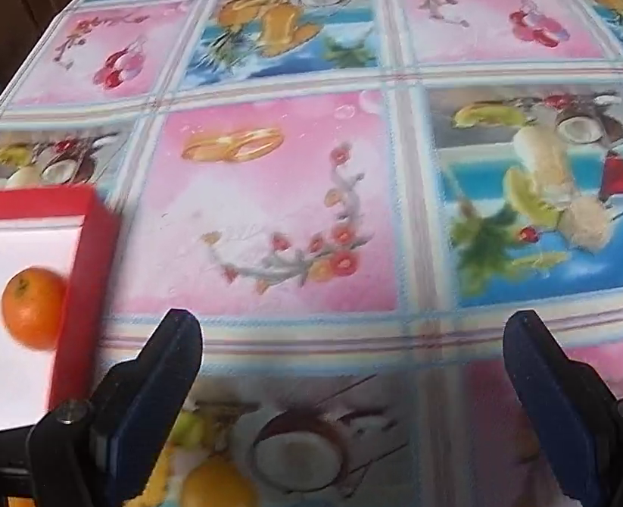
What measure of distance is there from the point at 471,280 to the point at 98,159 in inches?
8.16

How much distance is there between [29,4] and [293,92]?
1.32 meters

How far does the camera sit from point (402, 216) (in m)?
0.19

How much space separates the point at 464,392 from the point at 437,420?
14mm

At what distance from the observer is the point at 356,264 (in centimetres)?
18.6

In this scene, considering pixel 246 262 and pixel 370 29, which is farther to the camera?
pixel 370 29

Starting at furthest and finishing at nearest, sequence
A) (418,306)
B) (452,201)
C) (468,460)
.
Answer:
1. (452,201)
2. (418,306)
3. (468,460)

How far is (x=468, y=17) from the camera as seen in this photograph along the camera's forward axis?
0.27 metres

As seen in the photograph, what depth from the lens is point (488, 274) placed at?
173mm

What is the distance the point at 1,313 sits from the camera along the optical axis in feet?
0.53

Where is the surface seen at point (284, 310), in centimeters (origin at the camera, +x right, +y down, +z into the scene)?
(-1.1, 2.2, 18.0)

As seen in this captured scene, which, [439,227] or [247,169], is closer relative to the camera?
[439,227]

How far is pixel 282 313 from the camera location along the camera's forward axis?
180 mm

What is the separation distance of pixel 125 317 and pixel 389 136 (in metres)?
0.15

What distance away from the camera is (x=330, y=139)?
0.22 meters

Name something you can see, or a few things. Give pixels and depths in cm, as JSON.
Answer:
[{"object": "chunk", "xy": [589, 221], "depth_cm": 16.1}]

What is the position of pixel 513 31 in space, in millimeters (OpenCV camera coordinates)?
(128, -139, 252)

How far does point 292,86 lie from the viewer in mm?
250
